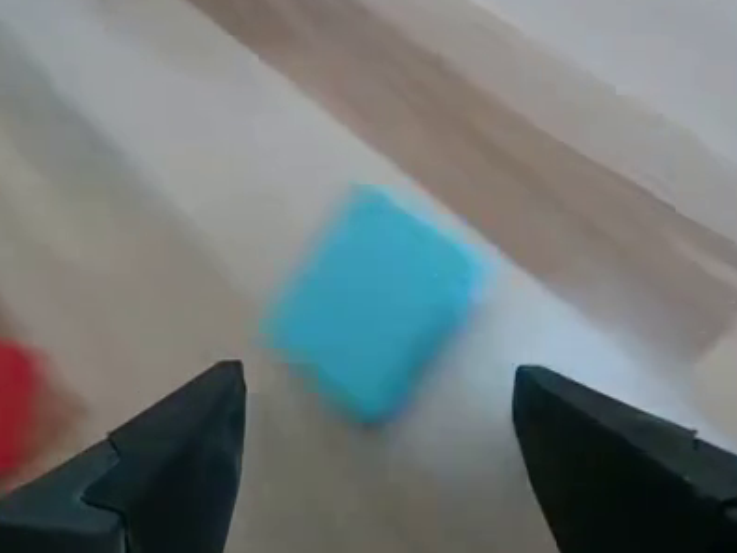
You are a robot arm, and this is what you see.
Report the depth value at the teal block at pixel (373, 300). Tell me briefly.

The estimated depth of the teal block at pixel (373, 300) from the camera is 11.9 centimetres.

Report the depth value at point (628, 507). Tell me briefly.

The estimated depth of point (628, 507) from the camera is 7.5 centimetres.

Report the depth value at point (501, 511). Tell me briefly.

The estimated depth of point (501, 511) from the camera is 11.8 centimetres.

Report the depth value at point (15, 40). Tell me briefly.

The estimated depth of point (15, 40) from the camera is 19.1 centimetres.

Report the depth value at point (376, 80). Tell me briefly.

The estimated depth of point (376, 80) from the camera is 15.5 centimetres.

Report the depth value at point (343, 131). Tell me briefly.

The estimated depth of point (343, 131) from the camera is 15.2 centimetres.

